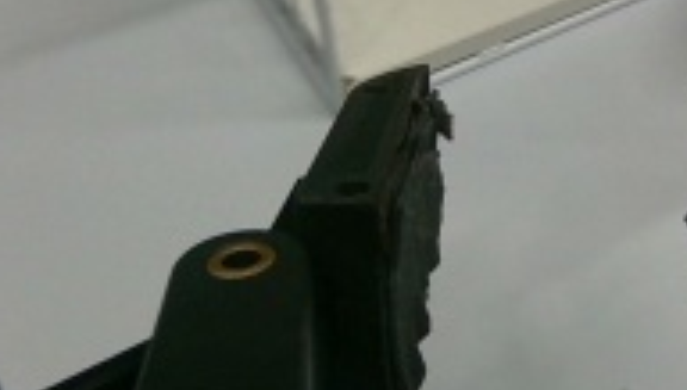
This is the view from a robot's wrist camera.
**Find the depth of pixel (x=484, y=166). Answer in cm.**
about 23.3 cm

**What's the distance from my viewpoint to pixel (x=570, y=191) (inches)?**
about 8.8 in

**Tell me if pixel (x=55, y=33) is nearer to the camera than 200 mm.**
no

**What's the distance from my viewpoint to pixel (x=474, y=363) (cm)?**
about 19.8 cm

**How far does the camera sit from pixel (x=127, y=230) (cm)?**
about 23.8 cm

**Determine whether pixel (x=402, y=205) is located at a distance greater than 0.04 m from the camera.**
yes

